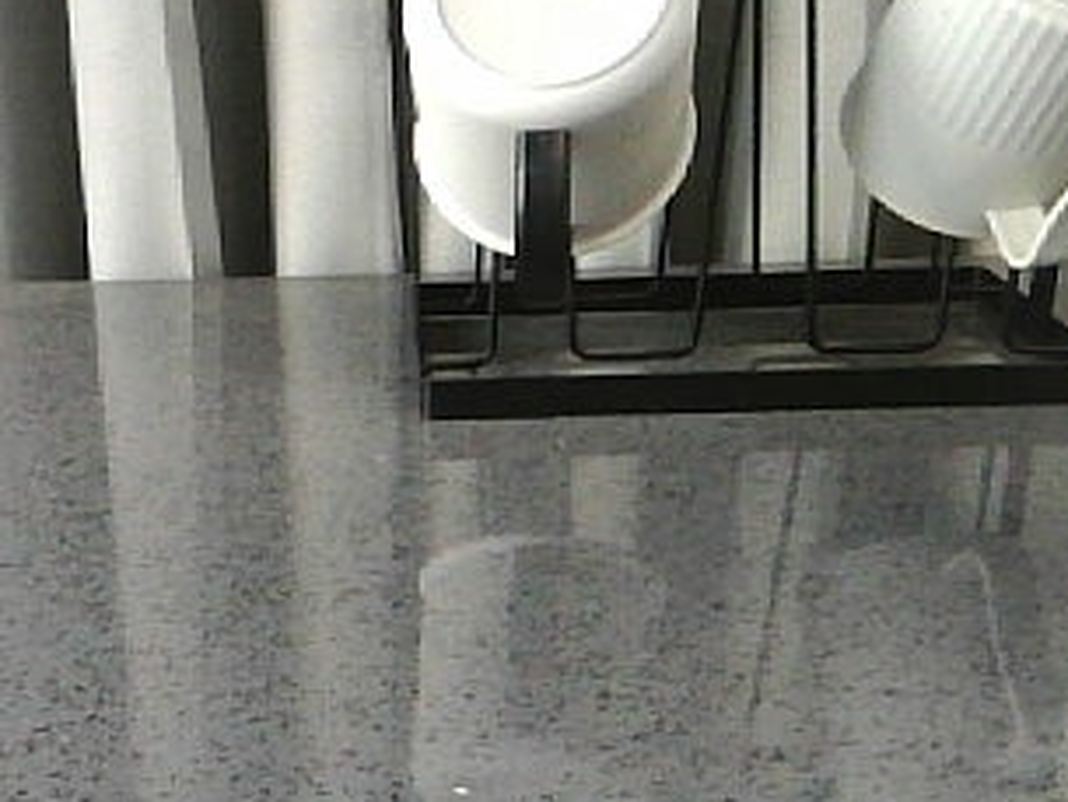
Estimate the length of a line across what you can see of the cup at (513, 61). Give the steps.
Physical span ≈ 8.1 cm
Endpoints: (411, 61), (691, 61)
Span in pixels = 691 - 411 = 280 px
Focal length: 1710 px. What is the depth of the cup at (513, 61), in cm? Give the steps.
Depth = focal length · physical span / span in pixels = 1710 · 8.1 / 280 = 49.5 cm
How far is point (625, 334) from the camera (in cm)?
63.1
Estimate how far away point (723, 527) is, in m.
0.476
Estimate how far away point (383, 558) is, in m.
0.466
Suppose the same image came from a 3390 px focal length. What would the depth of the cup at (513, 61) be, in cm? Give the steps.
Depth = focal length · physical span / span in pixels = 3390 · 8.1 / 280 = 98.1 cm
